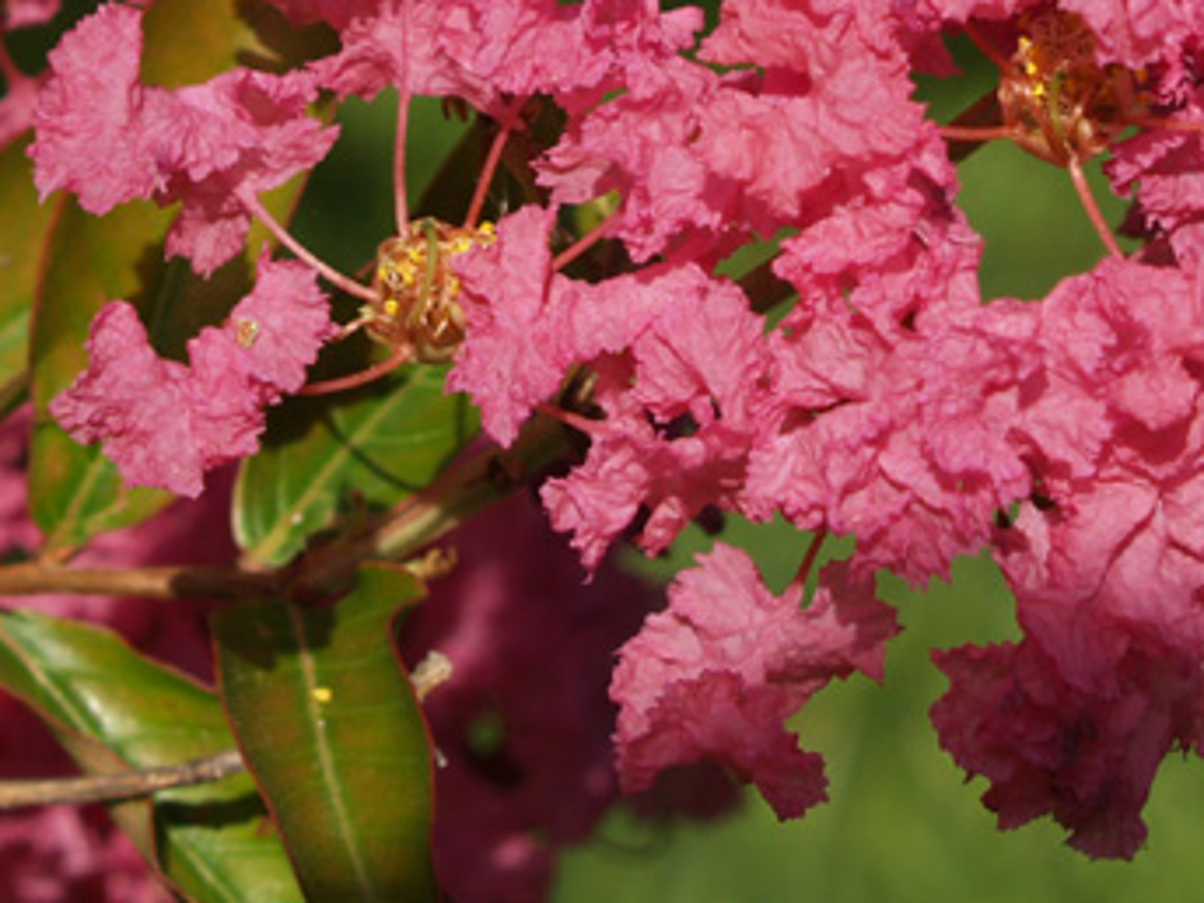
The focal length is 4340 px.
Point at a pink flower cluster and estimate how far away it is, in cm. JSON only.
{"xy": [1160, 5], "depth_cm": 30.2}
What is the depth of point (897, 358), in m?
0.302
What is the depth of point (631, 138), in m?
0.306
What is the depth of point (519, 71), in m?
0.309
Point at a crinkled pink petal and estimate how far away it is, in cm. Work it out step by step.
Pixel: (743, 673)
Opposite edges: (621, 754), (873, 589)
Span in the image = sqrt((873 - 621)**2 + (754 - 589)**2) = 301 px
Physical span ~ 2.1 cm
Depth = focal length * physical span / span in the image = 4340 * 2.1 / 301 = 30.3 cm
